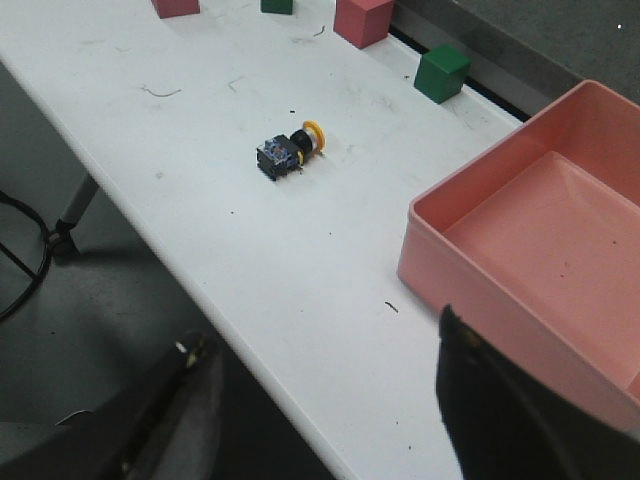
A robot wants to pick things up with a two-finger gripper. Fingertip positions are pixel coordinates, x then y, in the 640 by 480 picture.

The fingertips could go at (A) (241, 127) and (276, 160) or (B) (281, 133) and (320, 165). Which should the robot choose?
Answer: B

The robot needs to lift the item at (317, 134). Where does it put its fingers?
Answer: [[262, 137], [316, 175]]

